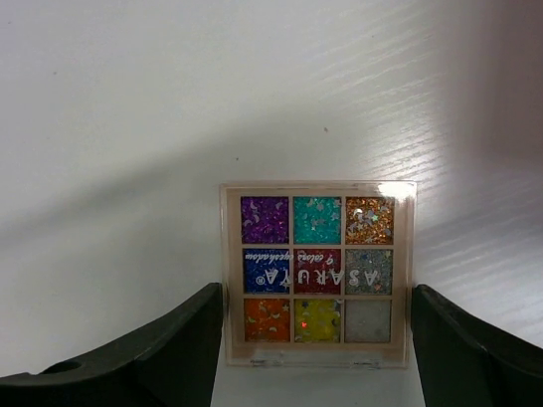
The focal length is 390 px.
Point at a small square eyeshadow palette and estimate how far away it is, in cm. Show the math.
Position in the image: (316, 253)
Endpoints: (224, 274), (410, 274)
Span in the image = 410 − 224 = 186 px
Real span ≈ 6.9 cm
Depth = focal length × real span ÷ span in the image = 390 × 6.9 ÷ 186 = 14.5 cm
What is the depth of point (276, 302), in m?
0.14
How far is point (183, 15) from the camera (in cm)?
13.9
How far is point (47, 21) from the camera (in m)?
0.14
